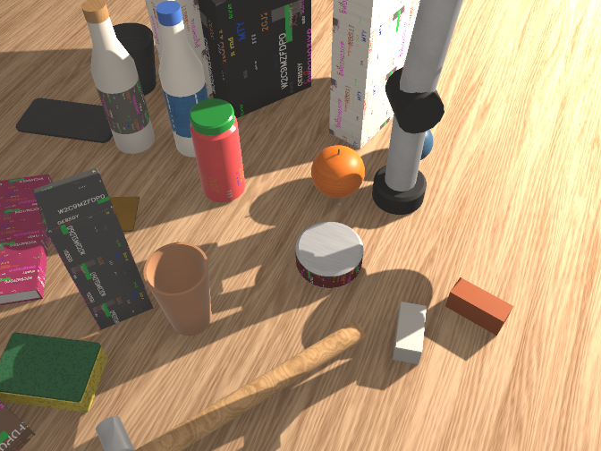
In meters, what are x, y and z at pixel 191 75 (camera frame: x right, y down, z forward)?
(-0.144, -0.199, 0.803)

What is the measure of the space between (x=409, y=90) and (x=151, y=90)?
49.2 cm

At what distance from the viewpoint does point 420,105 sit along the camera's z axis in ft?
2.25

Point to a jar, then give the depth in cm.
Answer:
(217,149), 76.7 cm

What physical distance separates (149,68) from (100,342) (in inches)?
18.19

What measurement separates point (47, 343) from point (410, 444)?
1.360 ft

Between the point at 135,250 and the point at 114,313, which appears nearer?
the point at 114,313

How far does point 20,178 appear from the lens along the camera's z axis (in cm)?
85.8

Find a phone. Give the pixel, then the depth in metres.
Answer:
(65, 120), 0.954 metres

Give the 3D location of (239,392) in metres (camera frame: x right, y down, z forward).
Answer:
(-0.066, 0.180, 0.654)

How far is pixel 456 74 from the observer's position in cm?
102.1

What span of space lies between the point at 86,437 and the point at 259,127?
51.2cm

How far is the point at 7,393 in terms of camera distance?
652 millimetres

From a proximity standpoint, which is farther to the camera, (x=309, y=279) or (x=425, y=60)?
(x=309, y=279)

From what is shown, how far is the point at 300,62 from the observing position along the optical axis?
0.96 m

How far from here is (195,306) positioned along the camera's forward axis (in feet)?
2.19

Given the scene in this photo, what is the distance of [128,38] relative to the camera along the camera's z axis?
989 mm

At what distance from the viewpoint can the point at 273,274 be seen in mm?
778

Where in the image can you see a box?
[93,247]

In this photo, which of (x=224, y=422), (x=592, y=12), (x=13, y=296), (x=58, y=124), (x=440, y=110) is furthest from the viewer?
(x=592, y=12)
